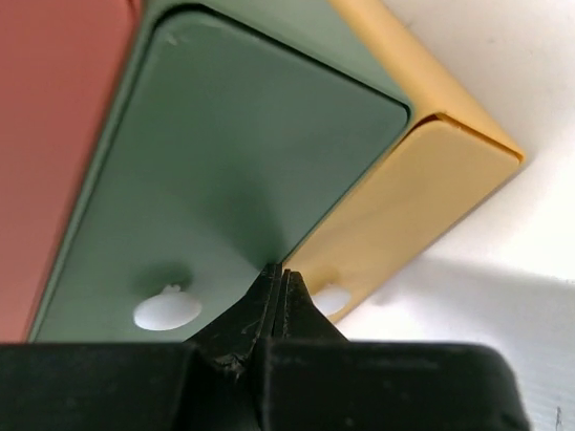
The z-distance from the camera to point (328, 107) is 96 mm.
From where the picture was taken, point (443, 13) is about 197 mm away.
From where the picture was taken, point (572, 253) is about 144 mm away.
Out of point (90, 157) and point (407, 52), the one further from the camera is point (407, 52).
The 3D distance between point (407, 52) and point (443, 13) comes to 73 mm.
The range from the camera to point (16, 176) is 79 mm.
In this image, the depth of point (155, 29) is roughly 69 mm.
The distance from point (90, 157) to point (572, 253) is 156 mm.
